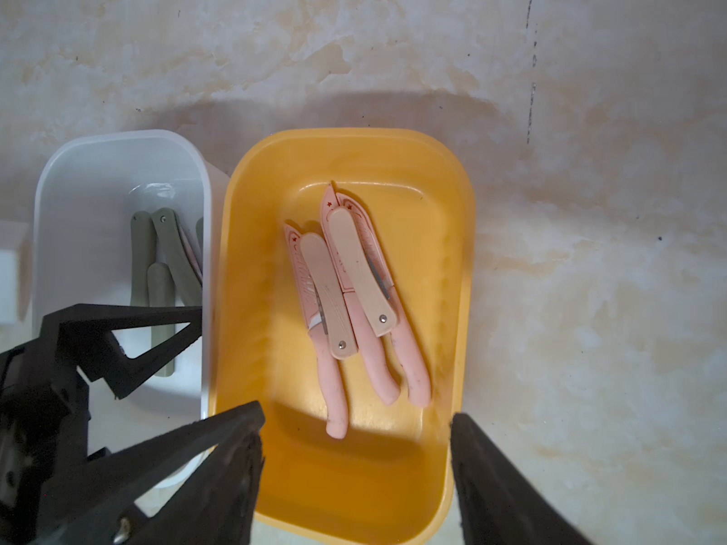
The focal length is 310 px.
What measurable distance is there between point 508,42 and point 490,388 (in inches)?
9.89

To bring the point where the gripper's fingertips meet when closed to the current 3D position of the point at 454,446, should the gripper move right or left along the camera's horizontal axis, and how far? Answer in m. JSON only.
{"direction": "right", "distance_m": 0.032}

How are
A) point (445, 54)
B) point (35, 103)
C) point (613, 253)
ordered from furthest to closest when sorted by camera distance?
point (35, 103), point (445, 54), point (613, 253)

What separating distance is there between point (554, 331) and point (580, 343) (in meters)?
0.019

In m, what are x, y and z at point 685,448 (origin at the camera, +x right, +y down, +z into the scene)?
(0.219, 0.112, 0.221)

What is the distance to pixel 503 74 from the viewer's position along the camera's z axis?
0.794ft

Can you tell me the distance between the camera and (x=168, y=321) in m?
0.211

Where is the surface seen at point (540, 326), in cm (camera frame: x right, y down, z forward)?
(13.2, 3.8, 23.6)

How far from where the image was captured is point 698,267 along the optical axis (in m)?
0.220

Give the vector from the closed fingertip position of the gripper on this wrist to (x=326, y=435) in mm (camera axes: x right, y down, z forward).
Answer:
(-28, 81, 168)

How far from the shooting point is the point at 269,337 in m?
0.272

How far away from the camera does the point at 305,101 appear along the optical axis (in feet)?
0.884

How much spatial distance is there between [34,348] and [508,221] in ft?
1.026

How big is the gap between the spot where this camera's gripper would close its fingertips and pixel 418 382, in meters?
0.164

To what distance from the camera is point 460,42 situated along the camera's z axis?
247mm

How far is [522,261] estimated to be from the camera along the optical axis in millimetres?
239

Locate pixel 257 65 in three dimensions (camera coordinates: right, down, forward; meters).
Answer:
(-0.099, -0.180, 0.277)

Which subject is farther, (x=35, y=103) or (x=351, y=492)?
(x=35, y=103)

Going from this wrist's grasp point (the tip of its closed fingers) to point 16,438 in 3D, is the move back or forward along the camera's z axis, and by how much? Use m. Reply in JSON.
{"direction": "forward", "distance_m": 0.033}

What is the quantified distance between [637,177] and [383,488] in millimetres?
281

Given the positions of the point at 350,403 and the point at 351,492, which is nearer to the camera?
the point at 351,492

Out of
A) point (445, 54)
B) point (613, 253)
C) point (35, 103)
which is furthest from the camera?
point (35, 103)

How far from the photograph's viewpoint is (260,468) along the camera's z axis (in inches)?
3.82

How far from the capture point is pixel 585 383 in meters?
0.231

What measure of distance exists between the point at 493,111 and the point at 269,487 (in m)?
0.322

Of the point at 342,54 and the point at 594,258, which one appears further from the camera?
the point at 342,54

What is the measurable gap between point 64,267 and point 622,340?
441mm
